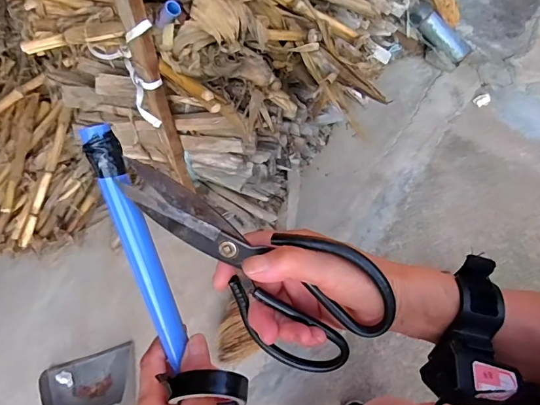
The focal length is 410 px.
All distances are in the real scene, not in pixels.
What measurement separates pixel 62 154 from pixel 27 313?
0.52m

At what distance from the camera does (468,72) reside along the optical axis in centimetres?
162.7

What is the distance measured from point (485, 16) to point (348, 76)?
4.471ft

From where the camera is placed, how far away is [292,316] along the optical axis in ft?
0.95

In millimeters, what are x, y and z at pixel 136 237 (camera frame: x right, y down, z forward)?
(-91, 25, 299)

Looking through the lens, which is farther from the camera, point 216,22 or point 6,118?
point 6,118

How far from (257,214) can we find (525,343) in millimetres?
948

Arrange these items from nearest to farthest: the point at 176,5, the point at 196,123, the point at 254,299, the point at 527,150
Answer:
the point at 254,299 < the point at 176,5 < the point at 196,123 < the point at 527,150

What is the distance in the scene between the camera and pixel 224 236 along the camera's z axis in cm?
27.8

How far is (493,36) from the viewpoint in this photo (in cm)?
161.2

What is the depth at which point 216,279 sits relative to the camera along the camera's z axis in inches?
11.19

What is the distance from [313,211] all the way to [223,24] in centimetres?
95.6

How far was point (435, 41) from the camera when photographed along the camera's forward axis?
5.193ft

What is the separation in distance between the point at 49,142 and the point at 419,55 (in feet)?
4.75

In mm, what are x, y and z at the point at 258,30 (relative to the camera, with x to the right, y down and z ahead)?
(-16, -279, 683)

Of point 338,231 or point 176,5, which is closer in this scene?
point 176,5

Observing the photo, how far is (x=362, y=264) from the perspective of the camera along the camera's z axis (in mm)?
255

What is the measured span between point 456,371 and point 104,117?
2.935ft

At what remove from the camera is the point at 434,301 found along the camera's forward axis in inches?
10.79

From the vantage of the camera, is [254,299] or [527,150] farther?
[527,150]

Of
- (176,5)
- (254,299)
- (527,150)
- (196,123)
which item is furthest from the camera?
(527,150)

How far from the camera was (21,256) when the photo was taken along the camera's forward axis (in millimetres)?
1461

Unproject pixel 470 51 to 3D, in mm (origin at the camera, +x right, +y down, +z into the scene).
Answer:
(806, -605, 1576)
